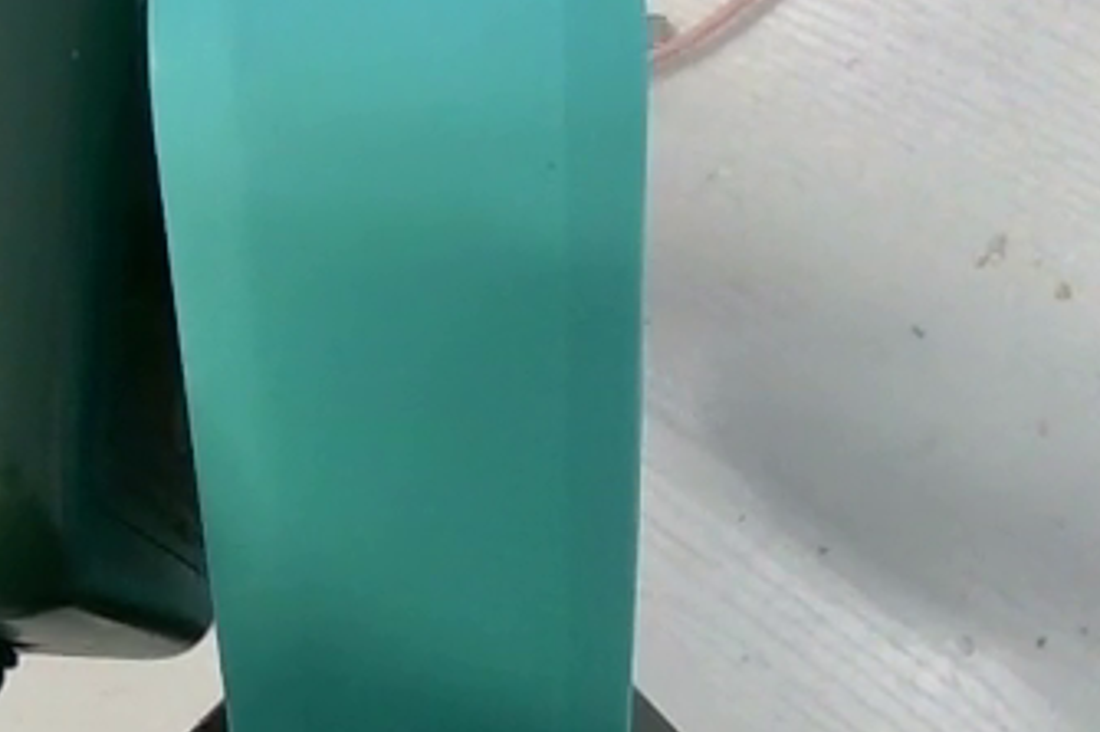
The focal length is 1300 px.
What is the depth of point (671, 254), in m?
0.278
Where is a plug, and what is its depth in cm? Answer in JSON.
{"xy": [402, 329], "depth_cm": 8.2}
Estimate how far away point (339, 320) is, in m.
0.082
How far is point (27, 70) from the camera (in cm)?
8.1
